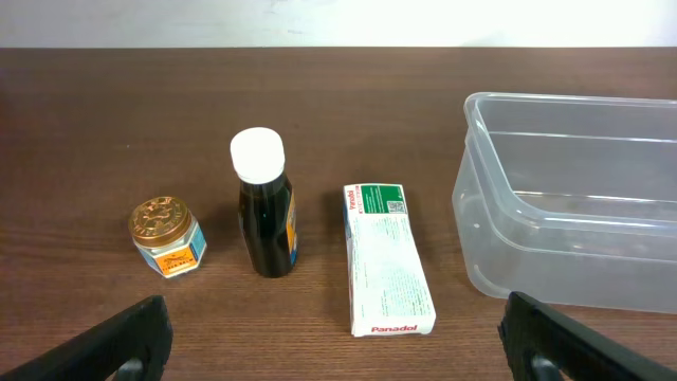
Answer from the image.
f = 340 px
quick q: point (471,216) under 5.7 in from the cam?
No
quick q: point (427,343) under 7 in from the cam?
No
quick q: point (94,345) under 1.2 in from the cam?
No
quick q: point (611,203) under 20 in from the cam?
Yes
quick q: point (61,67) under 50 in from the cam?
Yes
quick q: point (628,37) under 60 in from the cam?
Yes
